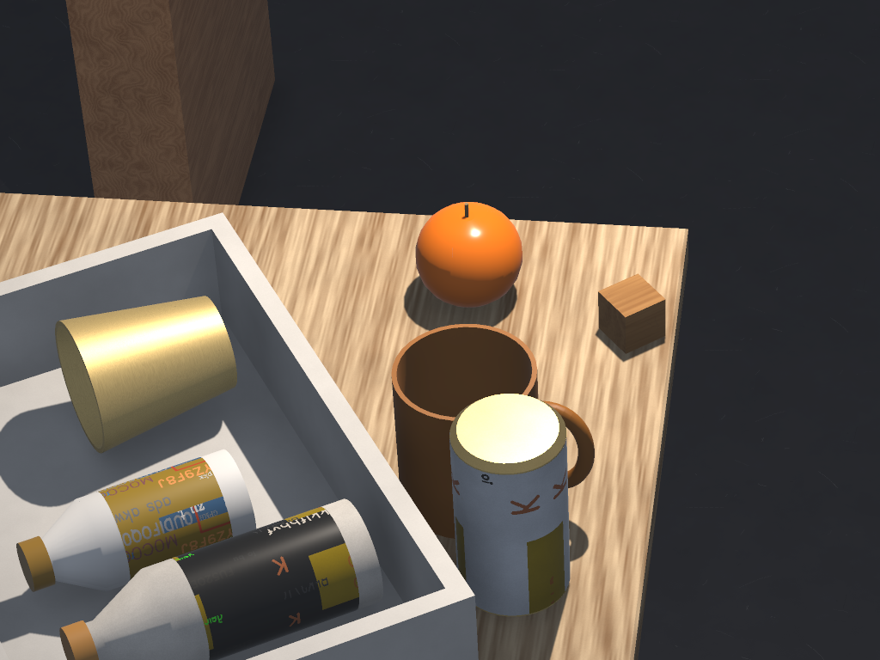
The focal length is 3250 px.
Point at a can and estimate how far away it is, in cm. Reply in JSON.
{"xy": [511, 503], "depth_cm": 182.0}
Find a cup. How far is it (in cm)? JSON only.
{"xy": [143, 366], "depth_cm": 195.9}
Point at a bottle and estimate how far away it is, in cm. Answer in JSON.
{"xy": [140, 525], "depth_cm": 188.1}
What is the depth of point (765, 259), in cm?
346.5
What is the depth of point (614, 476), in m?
1.97
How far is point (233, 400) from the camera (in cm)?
203.4
